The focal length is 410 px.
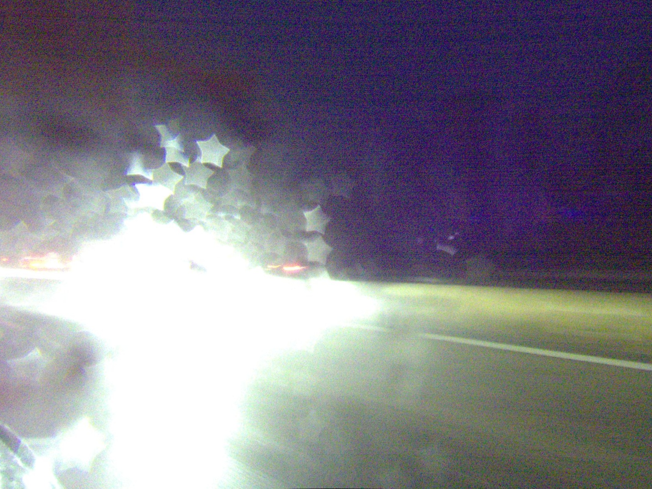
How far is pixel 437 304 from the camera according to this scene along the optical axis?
7677 millimetres

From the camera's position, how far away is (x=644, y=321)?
553 centimetres

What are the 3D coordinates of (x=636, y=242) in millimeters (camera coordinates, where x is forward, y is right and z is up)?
(32583, 25491, 189)

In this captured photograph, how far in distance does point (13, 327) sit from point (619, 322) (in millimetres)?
11931

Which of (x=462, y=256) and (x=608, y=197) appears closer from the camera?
(x=608, y=197)

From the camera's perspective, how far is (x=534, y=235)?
4590cm

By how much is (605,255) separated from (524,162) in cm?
2556

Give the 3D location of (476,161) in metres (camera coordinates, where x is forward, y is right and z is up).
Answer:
(59.94, 22.53, 11.99)

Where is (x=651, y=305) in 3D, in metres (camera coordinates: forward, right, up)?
(5.52, 4.54, -0.82)

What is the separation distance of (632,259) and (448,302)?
33.2 m

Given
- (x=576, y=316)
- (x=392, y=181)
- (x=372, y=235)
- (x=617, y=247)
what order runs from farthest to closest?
(x=372, y=235) > (x=392, y=181) > (x=617, y=247) > (x=576, y=316)

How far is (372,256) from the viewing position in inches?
2619

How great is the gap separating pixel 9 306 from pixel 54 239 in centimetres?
457

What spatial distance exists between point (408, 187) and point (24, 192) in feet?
197

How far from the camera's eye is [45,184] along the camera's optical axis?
3.98 meters

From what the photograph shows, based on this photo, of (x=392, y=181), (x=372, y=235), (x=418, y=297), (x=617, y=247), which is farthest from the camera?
(x=372, y=235)

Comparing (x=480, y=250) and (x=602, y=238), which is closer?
(x=602, y=238)

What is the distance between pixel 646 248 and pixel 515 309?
32.8m

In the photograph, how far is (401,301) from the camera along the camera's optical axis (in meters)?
8.18

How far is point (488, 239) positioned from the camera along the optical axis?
2301 inches

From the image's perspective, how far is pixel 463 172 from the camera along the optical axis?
55554 mm

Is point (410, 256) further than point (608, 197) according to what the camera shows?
Yes

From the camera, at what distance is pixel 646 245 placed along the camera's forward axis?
31.1 metres
